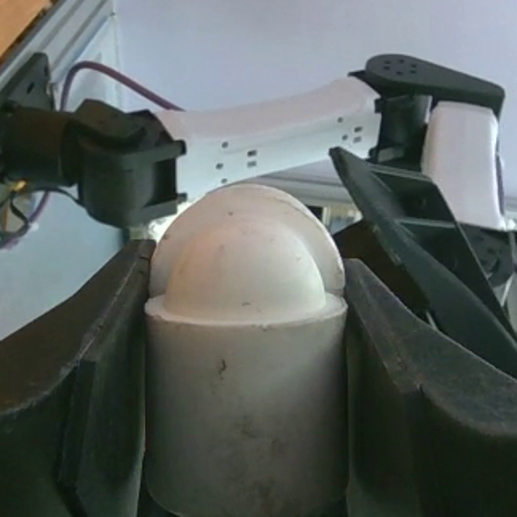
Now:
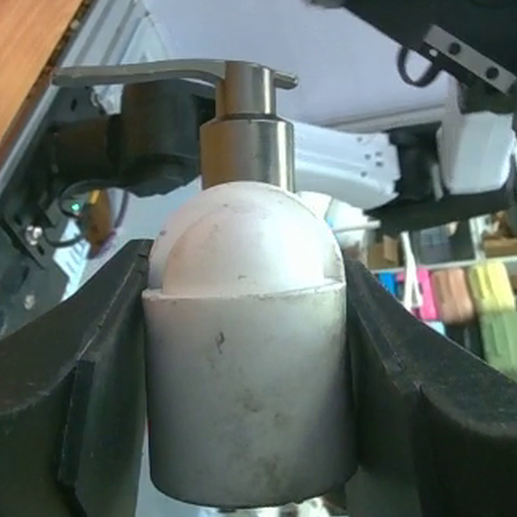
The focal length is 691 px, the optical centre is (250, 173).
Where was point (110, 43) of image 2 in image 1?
[75, 34]
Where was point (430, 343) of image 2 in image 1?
on the gripper
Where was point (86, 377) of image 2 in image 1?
on the gripper
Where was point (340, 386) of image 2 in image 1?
moved
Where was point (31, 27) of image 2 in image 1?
out of view
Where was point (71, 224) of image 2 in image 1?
out of view
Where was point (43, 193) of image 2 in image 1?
out of view
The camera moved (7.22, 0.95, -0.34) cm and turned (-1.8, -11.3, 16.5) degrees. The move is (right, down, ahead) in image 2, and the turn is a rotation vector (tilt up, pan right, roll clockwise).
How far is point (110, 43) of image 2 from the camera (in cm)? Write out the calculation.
Match in image 1: (75, 34)
Lens distortion: small
Without the rotation = (75, 34) rotated by (1.8, 11.3, -16.5) degrees = (178, 52)
Shift in x = 178 − 110 = 68 px
Pixels from centre = 178 − 250 = -72 px
Depth = (focal length × move right − pixels from centre × move ahead) / shift = (691 × 7.22 − (-72) × (-0.34)) / 68 = (4989.02 − 24.48) / 68 = 4964.54 / 68 = 73.0 cm
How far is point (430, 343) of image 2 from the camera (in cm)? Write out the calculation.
Match in image 1: it moves with the camera, so can't triangulate
Depth ≈ 9.2 cm
